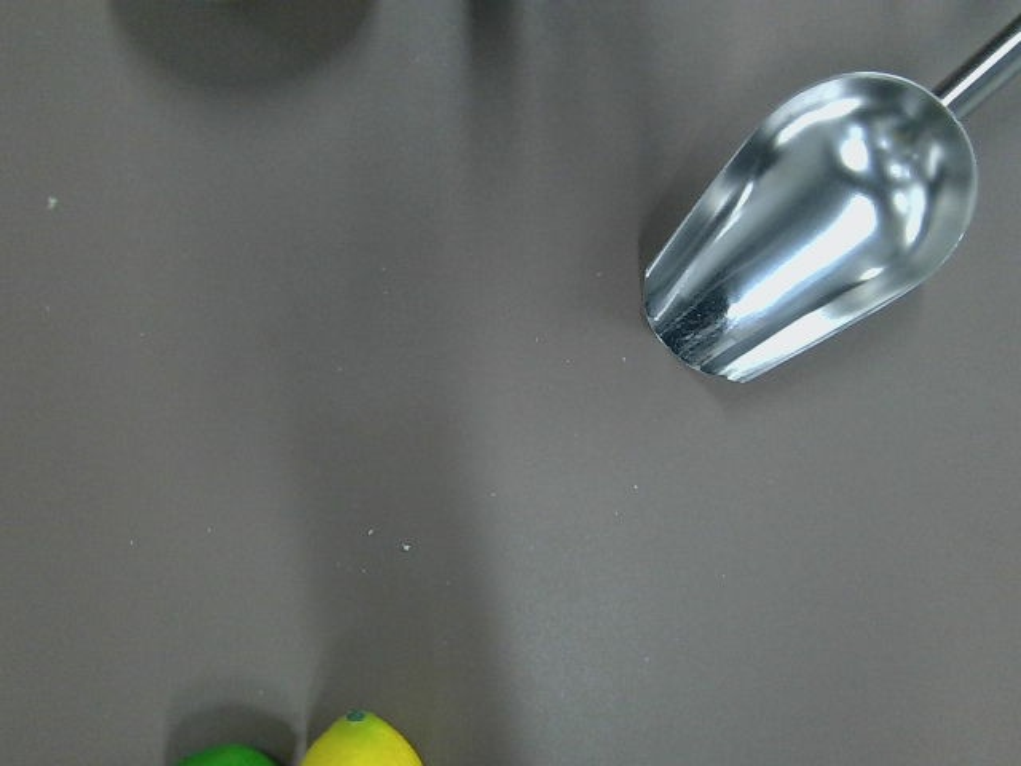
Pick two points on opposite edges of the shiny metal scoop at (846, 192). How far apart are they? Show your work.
Physical size ≈ 10.1 cm
Opposite edges: (793, 95), (903, 295)
Apparent size = √((903 − 793)² + (295 − 95)²) = 228 px
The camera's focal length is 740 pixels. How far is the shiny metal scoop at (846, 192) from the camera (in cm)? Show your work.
Distance from the camera = focal length × physical size ÷ apparent size = 740 × 10.1 ÷ 228 = 32.8 cm
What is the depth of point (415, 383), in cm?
36.3
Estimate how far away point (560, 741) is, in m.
0.370
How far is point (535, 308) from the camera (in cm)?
35.8
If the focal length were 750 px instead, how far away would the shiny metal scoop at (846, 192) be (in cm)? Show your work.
Distance from the camera = focal length × physical size ÷ apparent size = 750 × 10.1 ÷ 228 = 33.2 cm
